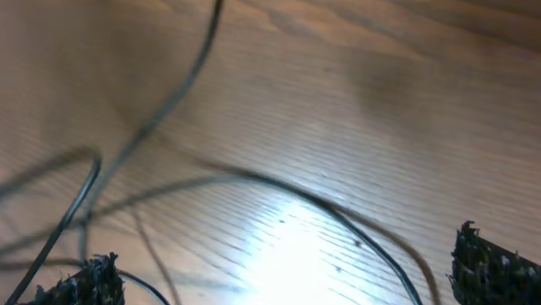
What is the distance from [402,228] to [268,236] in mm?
89

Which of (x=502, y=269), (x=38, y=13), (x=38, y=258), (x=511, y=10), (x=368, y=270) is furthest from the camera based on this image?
(x=38, y=258)

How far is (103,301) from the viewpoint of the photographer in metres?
0.09

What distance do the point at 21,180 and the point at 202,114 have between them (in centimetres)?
22.1

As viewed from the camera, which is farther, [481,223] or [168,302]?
[168,302]

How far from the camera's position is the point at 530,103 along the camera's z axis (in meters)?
0.17

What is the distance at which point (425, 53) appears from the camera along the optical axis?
19.0 cm

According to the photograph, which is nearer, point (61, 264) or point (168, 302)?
point (168, 302)

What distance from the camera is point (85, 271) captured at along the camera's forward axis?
83 millimetres

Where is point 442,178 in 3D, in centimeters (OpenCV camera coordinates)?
(10.0, 1.5, 19.1)

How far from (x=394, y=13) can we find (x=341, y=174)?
100 millimetres

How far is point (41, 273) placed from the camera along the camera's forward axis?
0.33 metres

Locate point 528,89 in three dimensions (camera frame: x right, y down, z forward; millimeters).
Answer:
(136, -33, 173)

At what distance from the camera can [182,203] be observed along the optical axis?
26.1 centimetres

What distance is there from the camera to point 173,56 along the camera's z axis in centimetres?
25.3

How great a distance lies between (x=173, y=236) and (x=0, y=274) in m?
0.24

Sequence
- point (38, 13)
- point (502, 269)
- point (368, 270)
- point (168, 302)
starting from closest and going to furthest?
point (502, 269) < point (368, 270) < point (168, 302) < point (38, 13)

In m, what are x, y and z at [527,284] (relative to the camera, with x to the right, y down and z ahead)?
(0.054, 0.028, 0.068)

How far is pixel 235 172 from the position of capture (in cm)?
24.2

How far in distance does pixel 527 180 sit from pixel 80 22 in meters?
0.34

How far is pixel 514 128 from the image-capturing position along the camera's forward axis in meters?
0.18

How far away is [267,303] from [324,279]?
0.05 m
